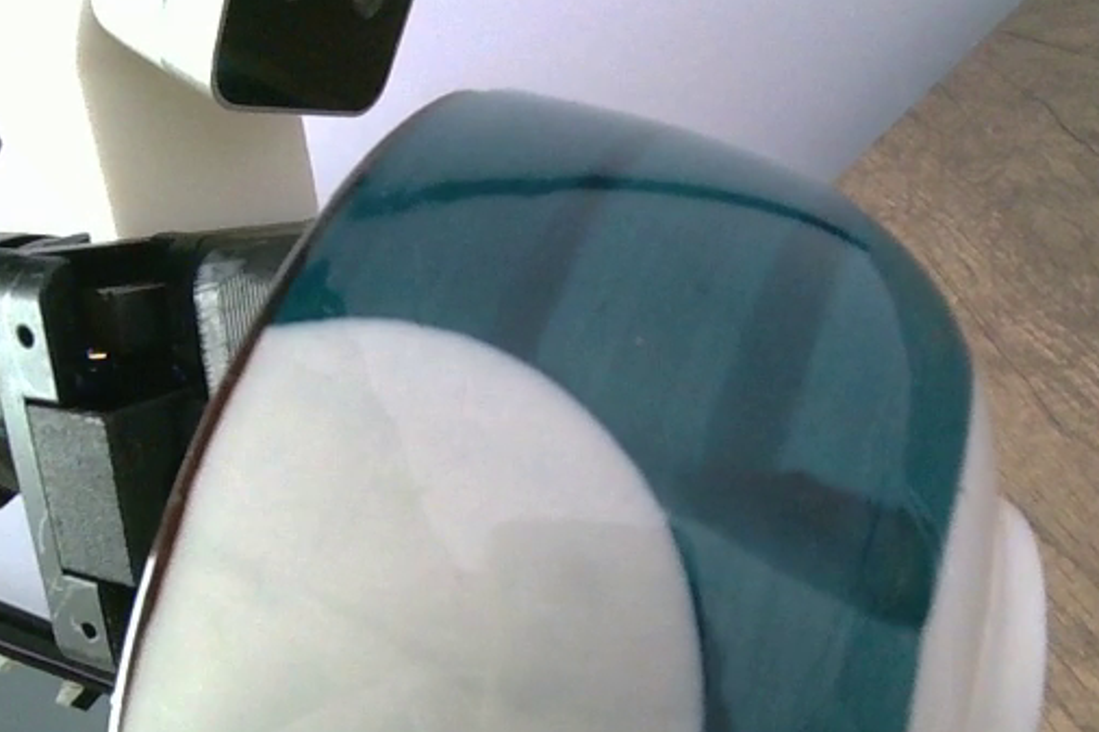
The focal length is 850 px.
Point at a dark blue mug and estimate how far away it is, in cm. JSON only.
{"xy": [589, 633], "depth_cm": 5.7}
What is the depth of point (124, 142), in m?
0.14
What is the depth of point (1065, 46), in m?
0.38
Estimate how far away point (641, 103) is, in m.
0.50
